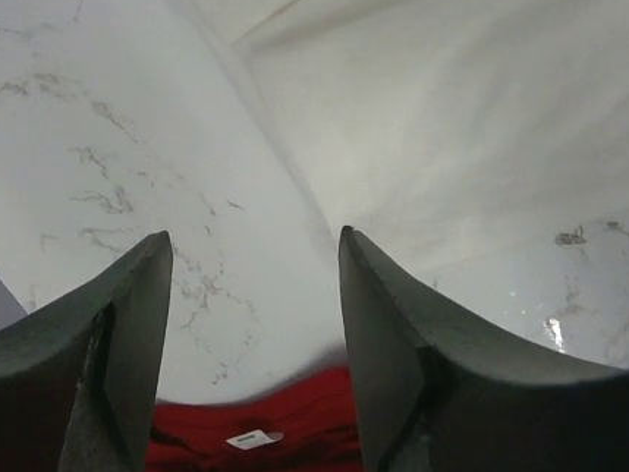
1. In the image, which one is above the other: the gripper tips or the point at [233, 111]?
the point at [233, 111]
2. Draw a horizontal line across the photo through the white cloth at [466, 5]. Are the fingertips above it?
no
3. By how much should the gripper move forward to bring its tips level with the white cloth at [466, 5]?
~3.3 inches
